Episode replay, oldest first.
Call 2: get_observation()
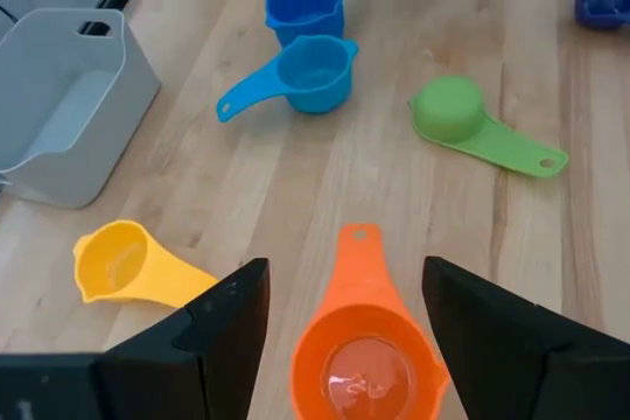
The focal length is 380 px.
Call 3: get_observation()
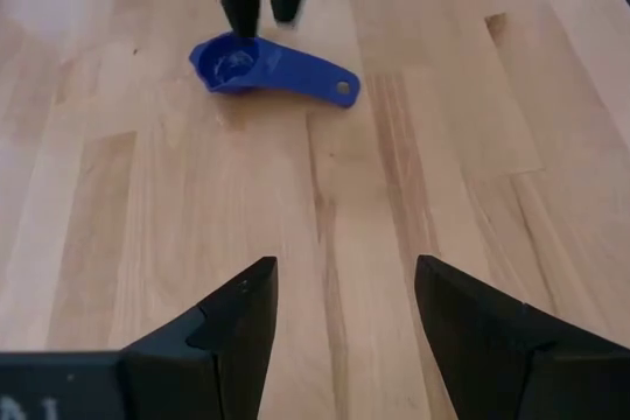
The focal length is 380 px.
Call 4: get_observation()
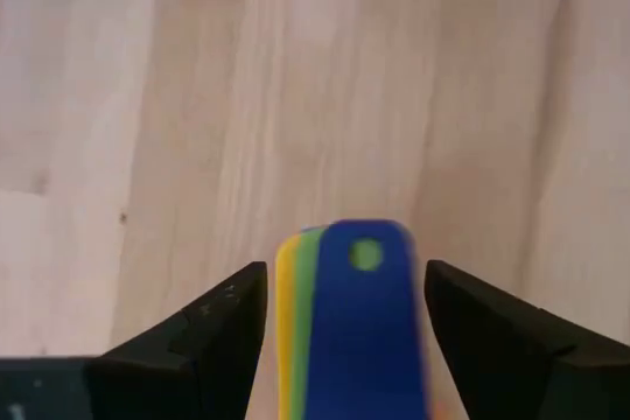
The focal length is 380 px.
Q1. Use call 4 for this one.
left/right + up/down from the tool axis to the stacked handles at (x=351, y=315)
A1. 0 millimetres to the right; 6 millimetres down

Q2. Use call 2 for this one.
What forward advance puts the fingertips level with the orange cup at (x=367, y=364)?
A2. 107 millimetres

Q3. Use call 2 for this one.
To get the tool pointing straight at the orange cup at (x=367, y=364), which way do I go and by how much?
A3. 26 millimetres to the right; 126 millimetres down

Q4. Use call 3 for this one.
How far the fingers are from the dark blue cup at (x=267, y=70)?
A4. 202 millimetres

